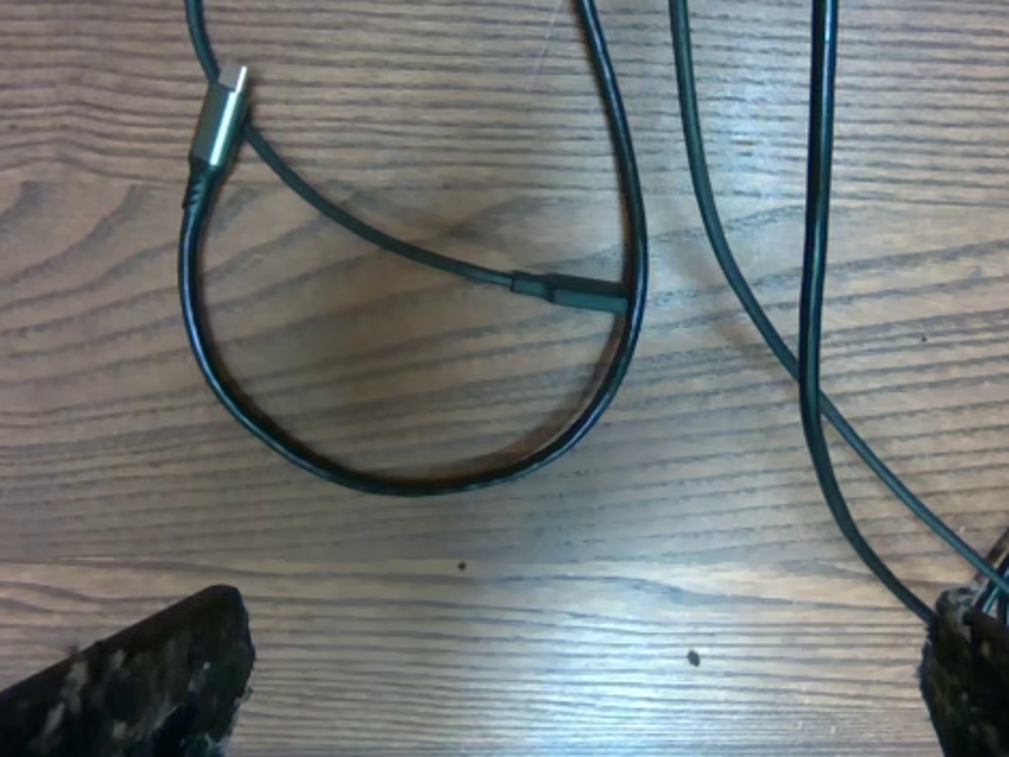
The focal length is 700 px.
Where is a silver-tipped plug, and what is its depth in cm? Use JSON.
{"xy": [223, 104], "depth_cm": 19.0}
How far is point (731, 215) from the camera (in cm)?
21.2
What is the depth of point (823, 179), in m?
0.21
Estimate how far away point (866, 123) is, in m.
0.21
